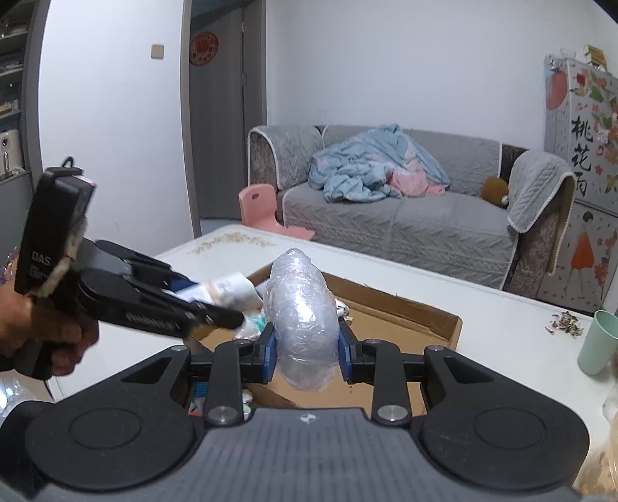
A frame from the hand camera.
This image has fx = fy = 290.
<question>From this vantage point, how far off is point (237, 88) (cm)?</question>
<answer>The range from the camera to point (237, 88) is 177.3 centimetres.</answer>
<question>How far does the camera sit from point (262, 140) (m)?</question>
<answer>Measured from the camera, point (262, 140) is 1.352 metres away.</answer>
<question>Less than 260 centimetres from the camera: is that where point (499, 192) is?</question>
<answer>yes</answer>
